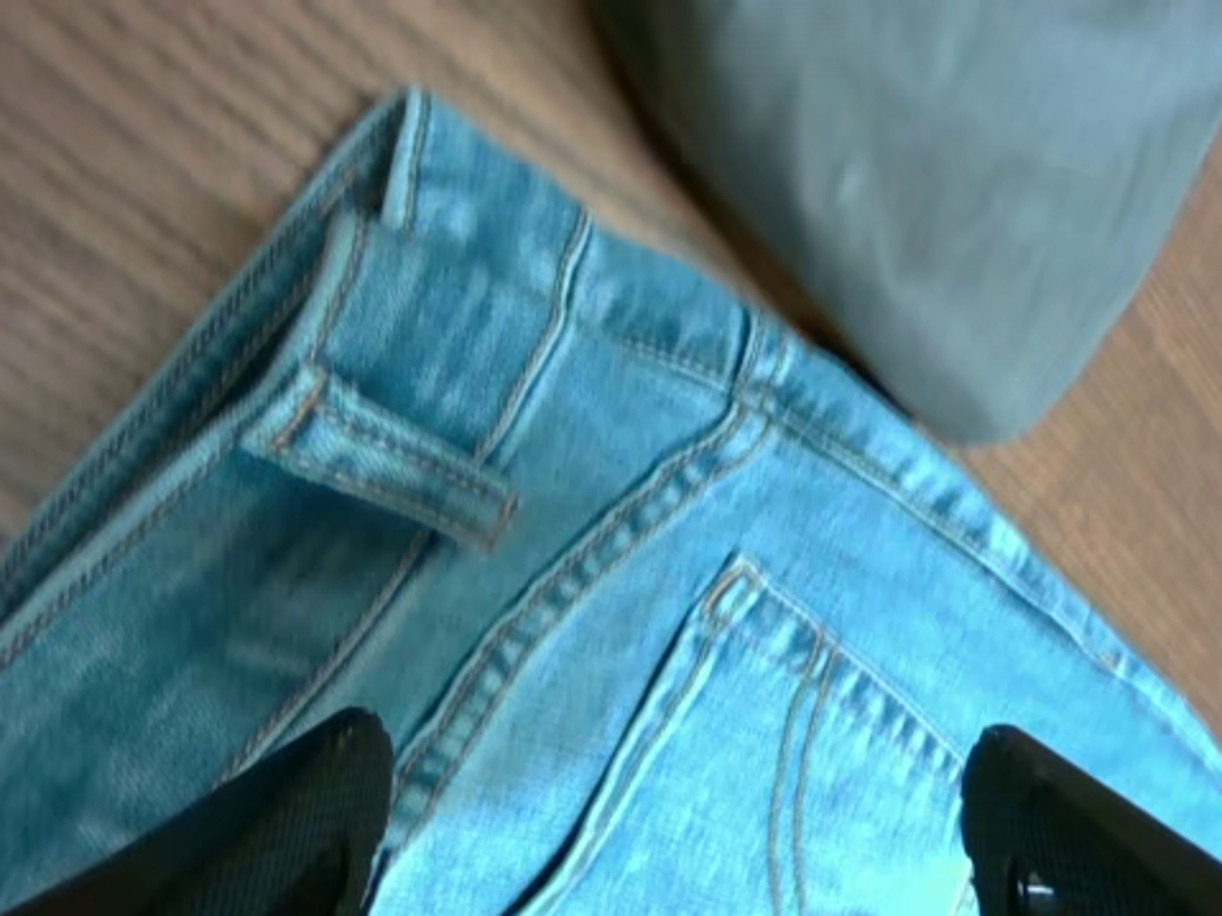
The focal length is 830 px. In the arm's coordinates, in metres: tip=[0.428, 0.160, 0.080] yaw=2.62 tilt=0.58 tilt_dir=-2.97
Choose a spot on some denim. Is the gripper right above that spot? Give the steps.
Denim: pixel (491, 496)
Spot straight below the gripper: (513, 604)
Error right in the image ≈ -0.004 m
Error up in the image ≈ 0.021 m
Image right, in the arm's axes = (cos(yaw), sin(yaw)) = (cos(2.62), sin(2.62)) = (-0.867, 0.498)
Image up, in the arm's axes = (-sin(yaw), cos(yaw)) = (-0.498, -0.867)
Move = error right × image right + error up × image up = -0.004 × (-0.867, 0.498) + 0.021 × (-0.498, -0.867) = (-0.007, -0.020) m
Goal = tip + move = (0.428, 0.160) + (-0.007, -0.020) = (0.421, 0.140) m
Distance to move = √((-0.007)² + (-0.020)²) = 0.021 m
Lined up (within 0.02 m)? 0.021 ≥ 0.02, so no
